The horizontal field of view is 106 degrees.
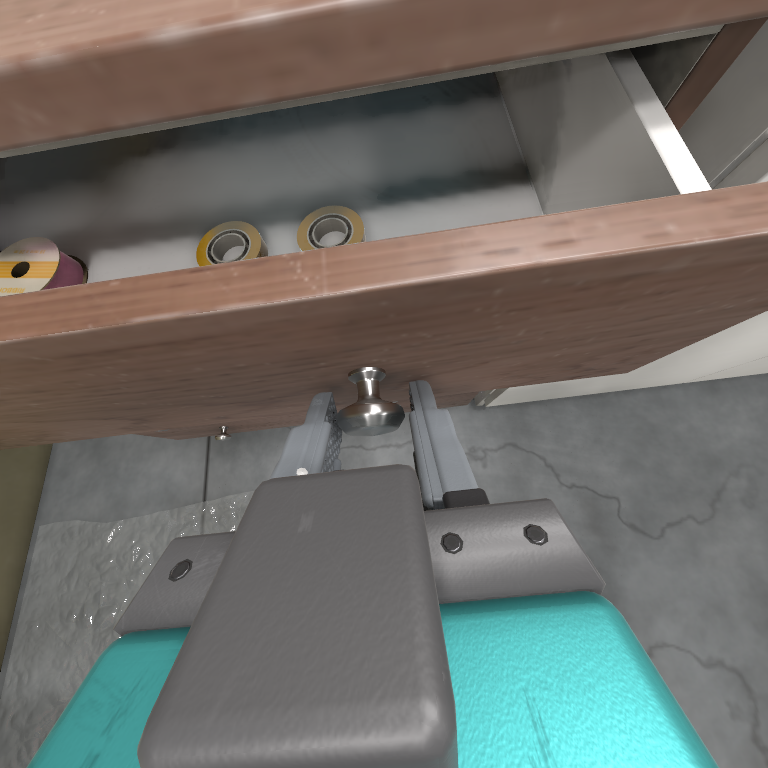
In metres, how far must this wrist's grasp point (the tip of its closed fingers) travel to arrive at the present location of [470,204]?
0.188

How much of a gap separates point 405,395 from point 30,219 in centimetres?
38.4

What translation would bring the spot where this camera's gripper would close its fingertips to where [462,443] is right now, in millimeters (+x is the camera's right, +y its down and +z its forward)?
(218, 148, 620)

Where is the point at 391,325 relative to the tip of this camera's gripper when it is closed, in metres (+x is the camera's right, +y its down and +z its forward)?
(0.008, -0.035, -0.052)

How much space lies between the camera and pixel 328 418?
0.441ft

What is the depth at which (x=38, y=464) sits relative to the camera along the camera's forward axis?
32.82 inches

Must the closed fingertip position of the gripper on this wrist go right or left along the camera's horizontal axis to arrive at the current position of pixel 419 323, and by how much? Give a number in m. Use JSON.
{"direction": "right", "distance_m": 0.018}

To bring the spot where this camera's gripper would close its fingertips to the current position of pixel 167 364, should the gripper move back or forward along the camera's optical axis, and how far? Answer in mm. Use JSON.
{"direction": "back", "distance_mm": 41}

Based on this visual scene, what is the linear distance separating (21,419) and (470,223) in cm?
31.7

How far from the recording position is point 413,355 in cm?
13.5

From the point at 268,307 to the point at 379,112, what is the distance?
0.296 metres

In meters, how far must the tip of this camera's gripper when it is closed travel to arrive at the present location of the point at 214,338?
0.084

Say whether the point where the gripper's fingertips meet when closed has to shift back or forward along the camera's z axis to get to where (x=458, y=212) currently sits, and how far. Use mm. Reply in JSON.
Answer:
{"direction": "forward", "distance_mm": 71}

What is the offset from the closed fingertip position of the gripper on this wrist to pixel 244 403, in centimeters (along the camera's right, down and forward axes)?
(-8.3, -0.1, 2.4)

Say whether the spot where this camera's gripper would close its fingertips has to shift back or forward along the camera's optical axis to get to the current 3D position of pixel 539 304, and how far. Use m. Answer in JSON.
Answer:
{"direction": "back", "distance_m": 0.056}

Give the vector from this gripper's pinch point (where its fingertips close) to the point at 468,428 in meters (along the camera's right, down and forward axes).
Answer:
(0.237, 0.109, 0.630)

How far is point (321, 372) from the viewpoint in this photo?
14.4 cm

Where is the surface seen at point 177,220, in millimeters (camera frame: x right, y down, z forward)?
(-180, -143, 251)

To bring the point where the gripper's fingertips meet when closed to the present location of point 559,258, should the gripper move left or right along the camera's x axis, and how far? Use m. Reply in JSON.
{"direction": "right", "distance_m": 0.055}

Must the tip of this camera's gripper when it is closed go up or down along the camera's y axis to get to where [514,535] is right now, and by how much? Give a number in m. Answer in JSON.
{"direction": "down", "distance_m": 0.019}
